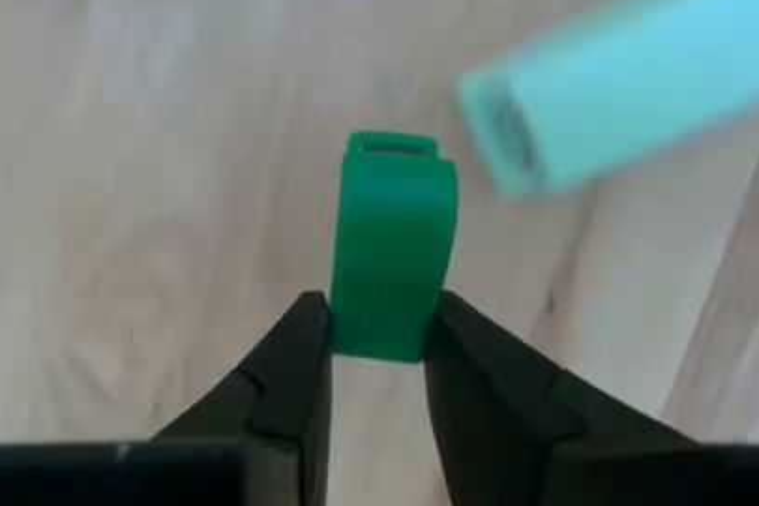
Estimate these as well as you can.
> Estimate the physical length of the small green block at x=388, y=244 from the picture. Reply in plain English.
Physically, the small green block at x=388, y=244 is about 1.5 inches in length.
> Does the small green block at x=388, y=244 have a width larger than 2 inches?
no
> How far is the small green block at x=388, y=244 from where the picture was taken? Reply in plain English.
The small green block at x=388, y=244 has a depth from the camera of 3.6 inches.
